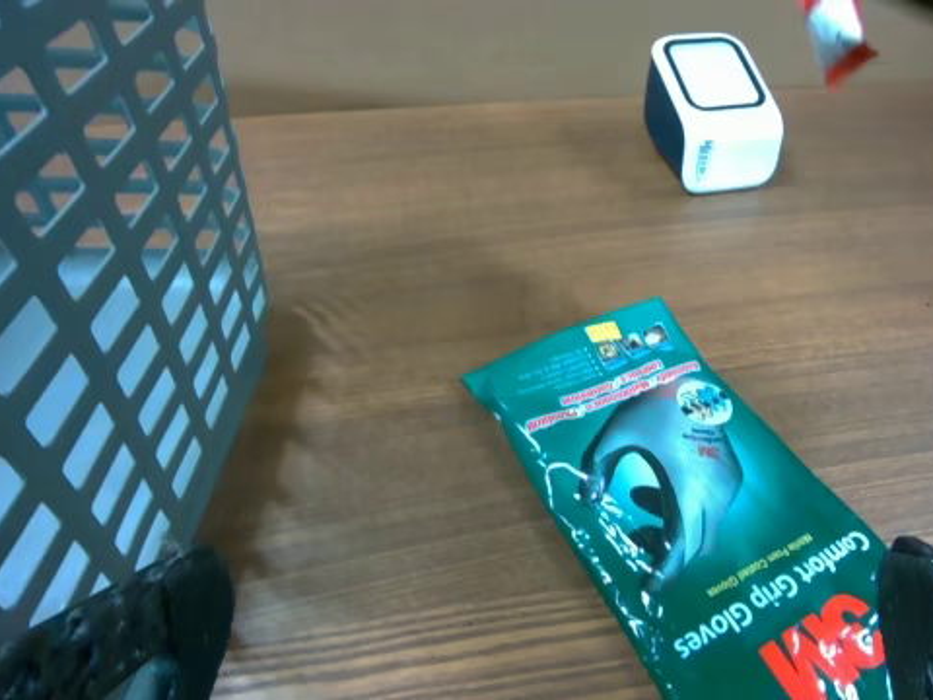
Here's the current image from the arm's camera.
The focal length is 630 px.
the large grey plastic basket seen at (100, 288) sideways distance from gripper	Left by 14.1 centimeters
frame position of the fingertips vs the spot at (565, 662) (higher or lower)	Higher
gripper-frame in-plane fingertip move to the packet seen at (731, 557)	Right by 7.9 centimeters; down by 13.8 centimeters
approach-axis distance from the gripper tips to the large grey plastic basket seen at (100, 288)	11.1 centimeters
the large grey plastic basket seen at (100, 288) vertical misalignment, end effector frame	Up by 0.5 centimeters
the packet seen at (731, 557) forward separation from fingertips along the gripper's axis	14.5 centimeters
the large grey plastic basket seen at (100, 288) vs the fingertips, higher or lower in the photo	Higher
